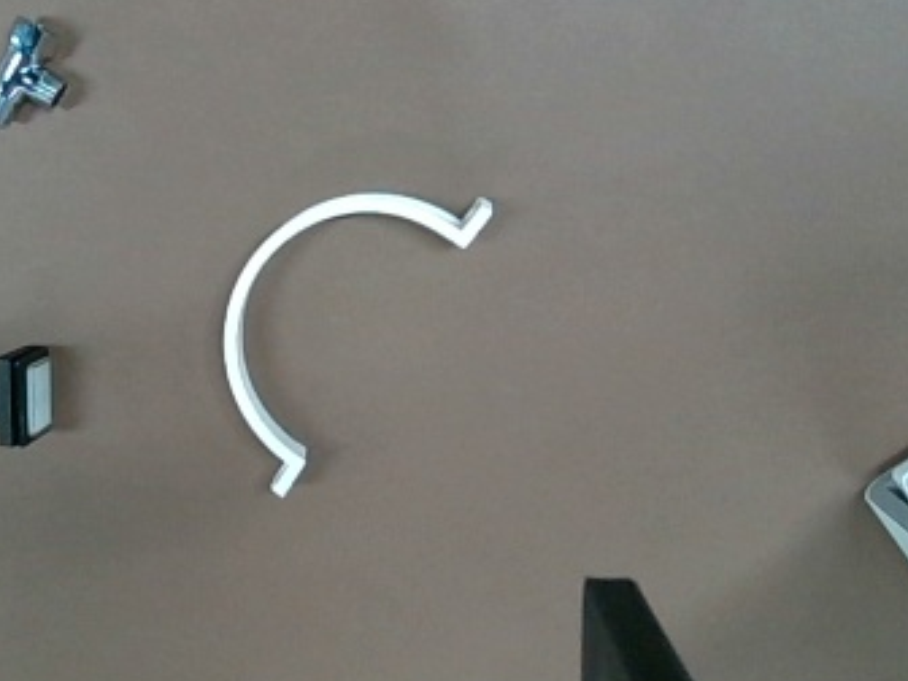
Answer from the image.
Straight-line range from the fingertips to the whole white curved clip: 412 millimetres.
